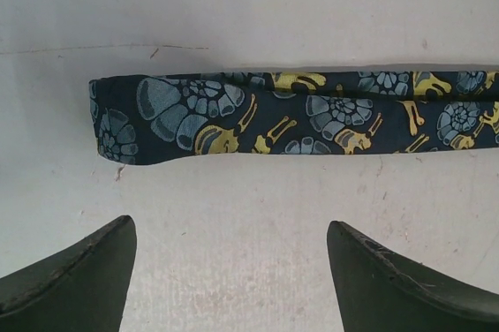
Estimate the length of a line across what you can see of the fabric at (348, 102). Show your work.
True size ≈ 4.9 cm
Endpoints: (347, 72), (350, 153)
Apparent size = √((350 − 347)² + (153 − 72)²) = 81 px
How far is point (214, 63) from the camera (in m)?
0.199
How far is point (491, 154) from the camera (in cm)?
29.5
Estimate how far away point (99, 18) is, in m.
0.175
